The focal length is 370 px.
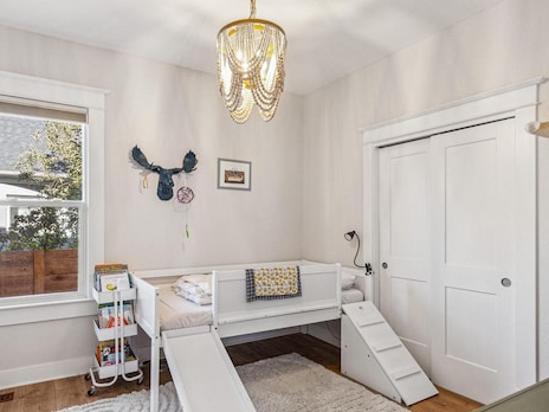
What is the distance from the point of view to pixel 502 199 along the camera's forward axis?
255 cm

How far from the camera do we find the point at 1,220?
273 centimetres

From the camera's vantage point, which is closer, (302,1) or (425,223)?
(302,1)

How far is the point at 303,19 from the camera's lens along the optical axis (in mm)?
2732

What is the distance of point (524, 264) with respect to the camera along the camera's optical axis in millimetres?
2385

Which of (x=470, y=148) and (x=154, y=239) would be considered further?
(x=154, y=239)

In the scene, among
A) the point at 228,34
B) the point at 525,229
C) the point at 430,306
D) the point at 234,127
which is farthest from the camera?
the point at 234,127

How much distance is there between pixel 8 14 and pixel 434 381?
416cm

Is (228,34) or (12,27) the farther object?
(12,27)

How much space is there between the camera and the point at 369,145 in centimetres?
344

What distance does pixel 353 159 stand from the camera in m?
3.64

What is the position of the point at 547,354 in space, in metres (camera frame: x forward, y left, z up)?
(2.28, -1.64, -0.90)

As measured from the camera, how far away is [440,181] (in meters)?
2.92

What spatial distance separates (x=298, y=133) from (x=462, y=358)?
8.80 feet

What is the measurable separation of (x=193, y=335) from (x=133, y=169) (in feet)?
5.20

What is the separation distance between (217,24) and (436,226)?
2.26 meters

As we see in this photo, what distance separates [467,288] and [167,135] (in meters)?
2.76

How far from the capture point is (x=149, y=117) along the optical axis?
3301 mm

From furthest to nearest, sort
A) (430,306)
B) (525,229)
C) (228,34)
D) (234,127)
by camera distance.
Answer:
(234,127) > (430,306) > (525,229) > (228,34)

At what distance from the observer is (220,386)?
2.10m

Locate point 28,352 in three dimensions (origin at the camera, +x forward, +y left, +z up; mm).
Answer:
(2716, 1878, -1118)

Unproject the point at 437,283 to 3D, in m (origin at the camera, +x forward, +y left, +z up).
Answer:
(2.91, -1.25, -0.60)

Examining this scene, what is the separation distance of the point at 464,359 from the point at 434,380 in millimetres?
328
